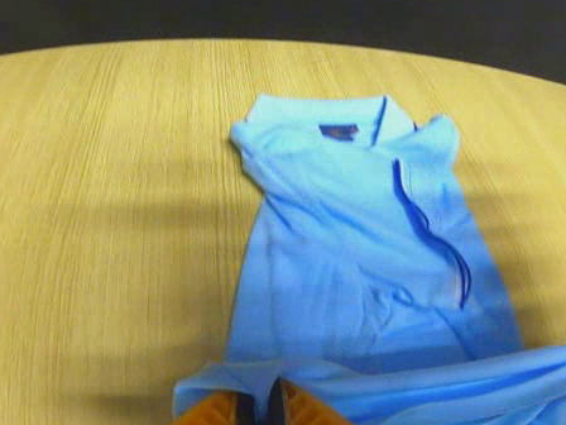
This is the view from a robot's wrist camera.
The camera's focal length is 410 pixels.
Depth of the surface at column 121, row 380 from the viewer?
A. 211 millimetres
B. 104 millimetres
A.

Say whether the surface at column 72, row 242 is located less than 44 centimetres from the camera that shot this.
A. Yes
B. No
A.

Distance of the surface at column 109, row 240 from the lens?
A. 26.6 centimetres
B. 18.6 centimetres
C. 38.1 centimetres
A.

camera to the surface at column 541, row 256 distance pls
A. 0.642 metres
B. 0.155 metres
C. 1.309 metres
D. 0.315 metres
D.

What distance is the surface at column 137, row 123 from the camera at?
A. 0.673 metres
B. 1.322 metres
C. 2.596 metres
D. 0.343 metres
D.

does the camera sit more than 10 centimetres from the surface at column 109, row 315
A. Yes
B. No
A.

